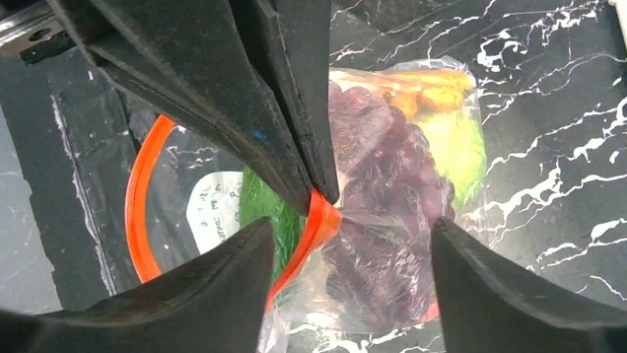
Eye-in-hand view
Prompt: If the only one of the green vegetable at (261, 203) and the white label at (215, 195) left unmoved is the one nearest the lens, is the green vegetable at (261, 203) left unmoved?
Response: yes

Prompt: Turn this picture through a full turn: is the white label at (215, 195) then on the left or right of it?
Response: left

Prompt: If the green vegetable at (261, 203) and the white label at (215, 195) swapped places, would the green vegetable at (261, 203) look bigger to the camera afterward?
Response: no

